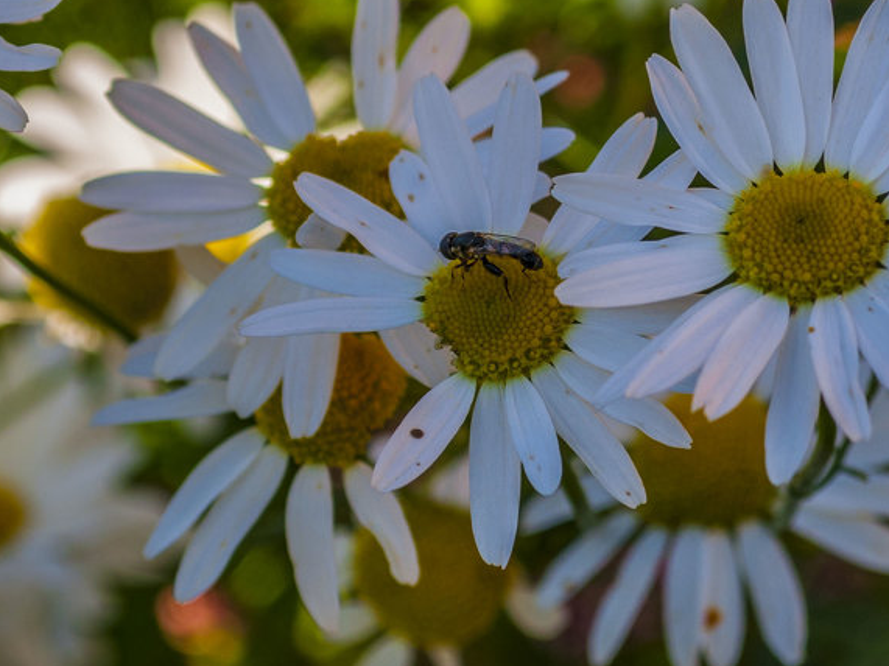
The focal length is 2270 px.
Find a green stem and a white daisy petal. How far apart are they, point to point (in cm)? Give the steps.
Green stem: pixel (19, 254), depth ≈ 19.6 cm
White daisy petal: pixel (313, 543), depth ≈ 19.4 cm
Difference across the image ≈ 3.6 cm
Depth difference = 19.6 - 19.4 = 0.2 cm
Total distance = √(difference across the image² + depth difference²) = √(3.6² + 0.2²) = 3.6 cm
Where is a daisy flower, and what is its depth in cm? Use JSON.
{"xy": [810, 215], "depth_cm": 17.7}
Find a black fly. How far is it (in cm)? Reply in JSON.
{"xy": [488, 251], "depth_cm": 17.9}
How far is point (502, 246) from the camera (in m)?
0.18
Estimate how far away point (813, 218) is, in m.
0.18
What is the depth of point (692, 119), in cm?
18.0
